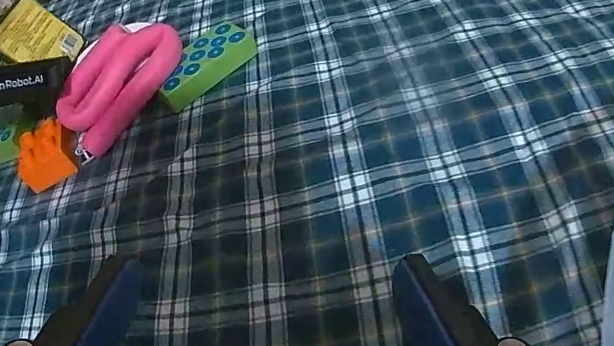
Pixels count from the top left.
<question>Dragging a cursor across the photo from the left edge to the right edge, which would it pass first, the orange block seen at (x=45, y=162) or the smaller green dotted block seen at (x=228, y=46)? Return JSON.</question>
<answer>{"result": "the orange block"}</answer>
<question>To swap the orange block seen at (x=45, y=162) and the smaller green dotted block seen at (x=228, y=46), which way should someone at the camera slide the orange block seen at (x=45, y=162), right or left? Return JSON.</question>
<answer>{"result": "right"}</answer>
